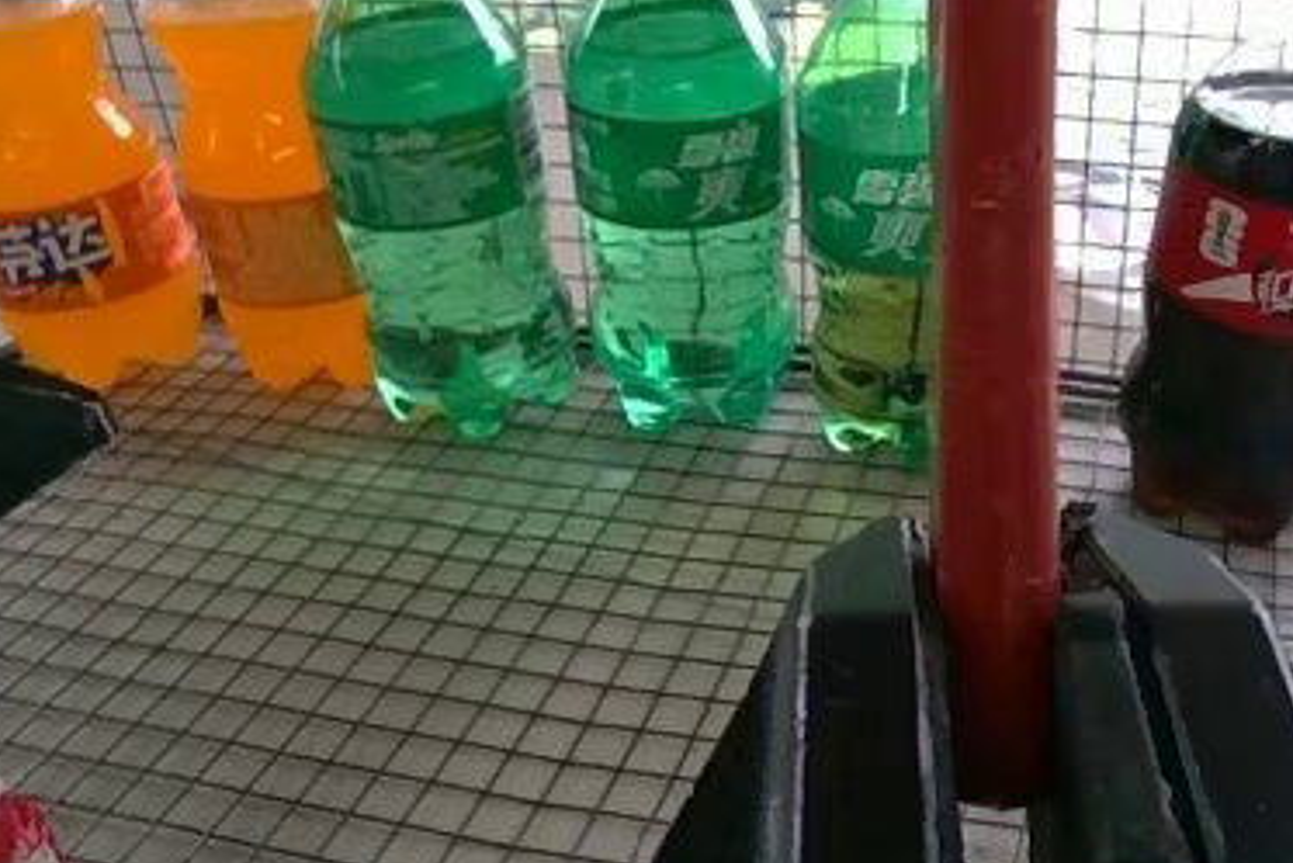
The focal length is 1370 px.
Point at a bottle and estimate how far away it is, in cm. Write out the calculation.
Pixel: (677, 60)
Endpoints: (573, 138), (780, 127)
Size in the image = sqrt((780 - 573)^2 + (138 - 127)^2) = 207 px
True size: about 5.5 cm
Depth = focal length * true size / size in the image = 1370 * 5.5 / 207 = 36.4 cm
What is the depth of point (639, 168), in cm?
35.7
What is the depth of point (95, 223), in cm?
40.9
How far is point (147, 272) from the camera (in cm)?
42.3
